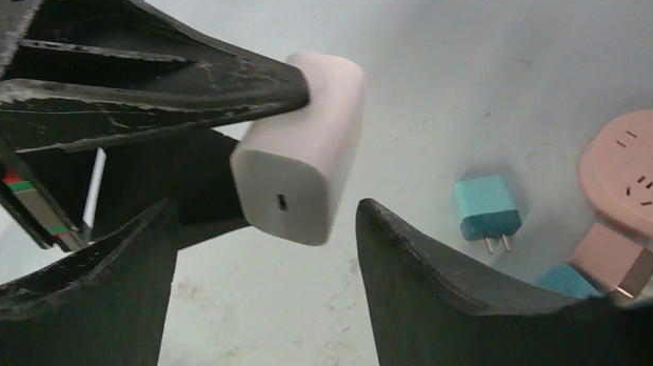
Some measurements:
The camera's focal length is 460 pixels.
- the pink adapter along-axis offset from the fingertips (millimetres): 137
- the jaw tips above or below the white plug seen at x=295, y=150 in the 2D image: below
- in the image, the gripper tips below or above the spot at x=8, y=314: above
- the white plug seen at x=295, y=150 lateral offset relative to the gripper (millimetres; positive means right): 8
